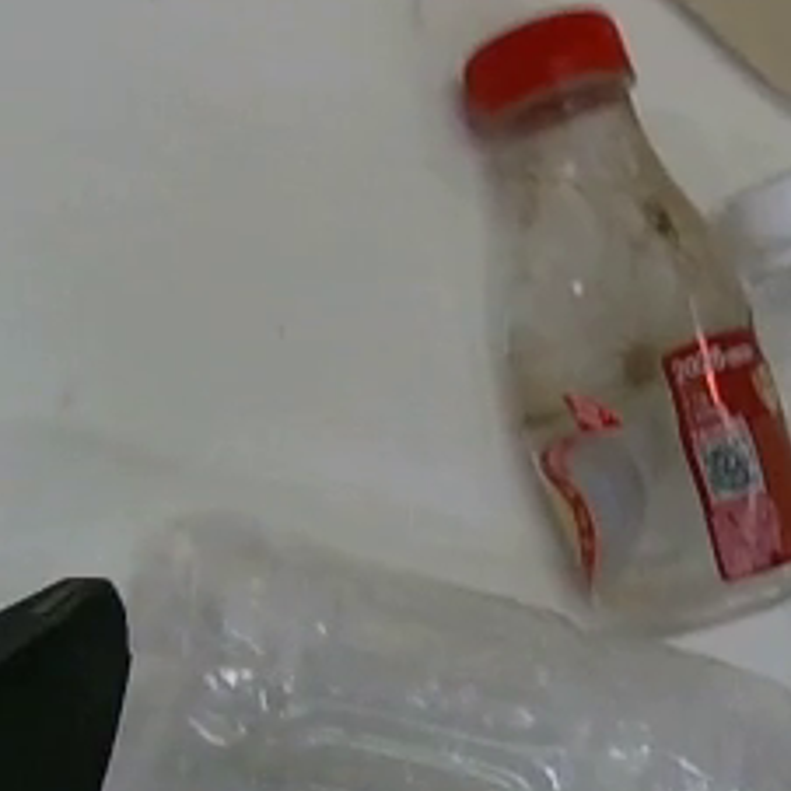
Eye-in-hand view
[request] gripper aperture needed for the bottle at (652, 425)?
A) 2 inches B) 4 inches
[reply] A)
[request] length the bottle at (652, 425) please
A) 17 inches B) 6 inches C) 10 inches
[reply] B)
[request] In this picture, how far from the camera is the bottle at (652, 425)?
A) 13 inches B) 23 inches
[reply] A)
